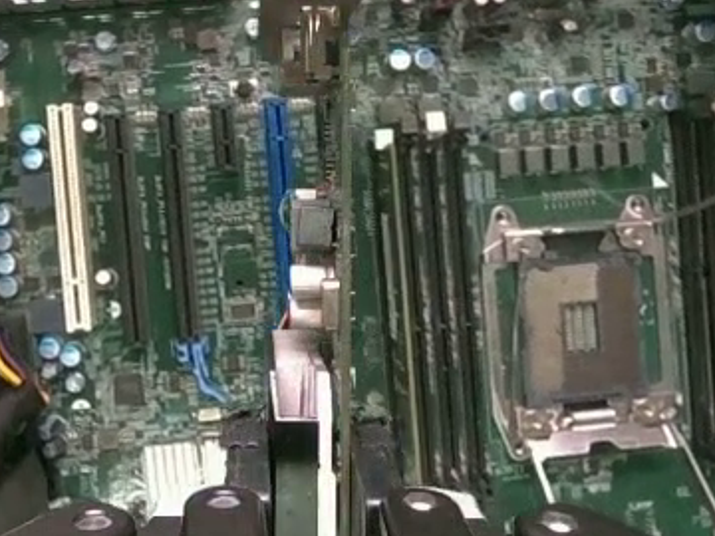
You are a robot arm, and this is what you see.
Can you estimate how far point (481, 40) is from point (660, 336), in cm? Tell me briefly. Straight-line distance, point (660, 336) to point (481, 40): 14.1 centimeters.
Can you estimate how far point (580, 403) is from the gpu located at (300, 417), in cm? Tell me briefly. Straight-line distance, the gpu located at (300, 417) to point (580, 403): 21.5 centimeters.
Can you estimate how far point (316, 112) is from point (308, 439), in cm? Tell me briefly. Straight-line distance, point (308, 439) to point (316, 112): 18.7 centimeters.
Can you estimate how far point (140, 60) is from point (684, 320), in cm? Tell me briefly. Straight-line distance, point (684, 320) to point (140, 60): 24.3 centimeters.
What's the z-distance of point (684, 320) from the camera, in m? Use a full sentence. Point (684, 320) lies at roughly 0.339 meters from the camera.
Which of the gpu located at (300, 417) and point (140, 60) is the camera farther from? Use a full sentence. Ranking the gpu located at (300, 417) and point (140, 60) by depth, the farther comes out as point (140, 60).
